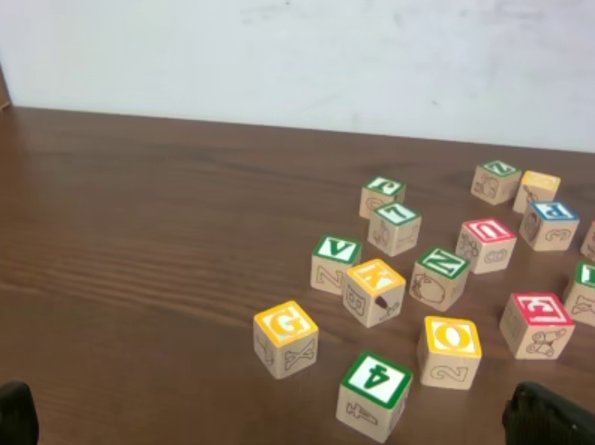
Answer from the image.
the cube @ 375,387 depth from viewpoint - 0.257 metres.
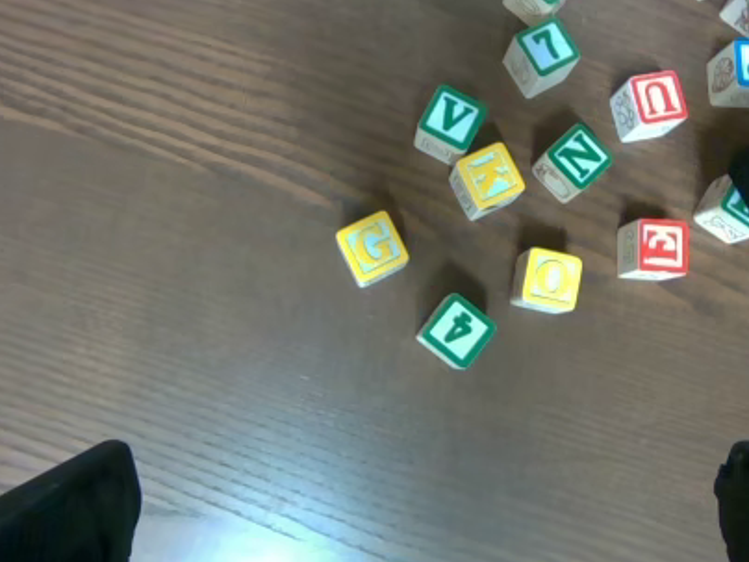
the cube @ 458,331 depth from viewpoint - 0.318 metres.
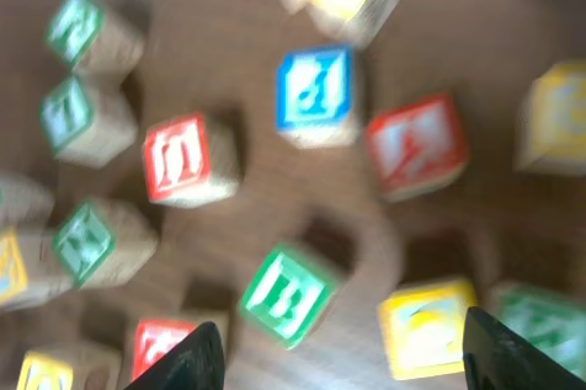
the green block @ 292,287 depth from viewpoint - 0.159 metres.
